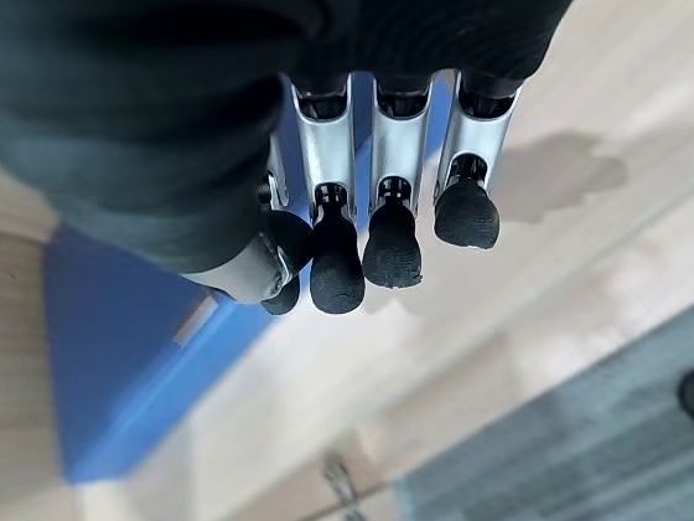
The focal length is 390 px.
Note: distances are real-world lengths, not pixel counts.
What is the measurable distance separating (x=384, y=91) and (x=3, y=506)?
0.35 m

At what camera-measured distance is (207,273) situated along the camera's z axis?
0.261 ft

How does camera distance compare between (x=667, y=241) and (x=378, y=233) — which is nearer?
(x=378, y=233)

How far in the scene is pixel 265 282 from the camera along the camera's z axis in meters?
0.10

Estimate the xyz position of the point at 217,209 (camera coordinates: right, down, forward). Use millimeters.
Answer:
(-21, -8, 61)

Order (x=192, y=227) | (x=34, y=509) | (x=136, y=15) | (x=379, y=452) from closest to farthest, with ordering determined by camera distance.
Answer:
(x=136, y=15) → (x=192, y=227) → (x=34, y=509) → (x=379, y=452)

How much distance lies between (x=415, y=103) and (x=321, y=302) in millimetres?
63

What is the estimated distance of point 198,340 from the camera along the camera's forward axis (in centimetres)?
20.6

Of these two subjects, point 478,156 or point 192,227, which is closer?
point 192,227

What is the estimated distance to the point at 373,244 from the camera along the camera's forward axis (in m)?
0.12

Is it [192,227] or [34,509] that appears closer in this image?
[192,227]

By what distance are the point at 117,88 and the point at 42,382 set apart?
36.9 cm

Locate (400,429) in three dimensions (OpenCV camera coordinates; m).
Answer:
(0.075, 0.236, 0.547)

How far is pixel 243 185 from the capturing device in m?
0.06

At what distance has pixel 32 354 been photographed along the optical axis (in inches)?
12.22

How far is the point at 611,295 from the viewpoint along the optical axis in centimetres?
45.8

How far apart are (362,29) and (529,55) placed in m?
0.04

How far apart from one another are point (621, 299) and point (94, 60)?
0.53 metres

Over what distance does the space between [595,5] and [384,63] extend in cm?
17.1

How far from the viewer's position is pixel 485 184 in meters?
0.13

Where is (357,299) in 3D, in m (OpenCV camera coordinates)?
(0.003, 0.012, 0.118)

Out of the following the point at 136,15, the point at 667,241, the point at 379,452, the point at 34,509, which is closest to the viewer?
the point at 136,15

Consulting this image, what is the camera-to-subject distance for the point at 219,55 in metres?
0.04
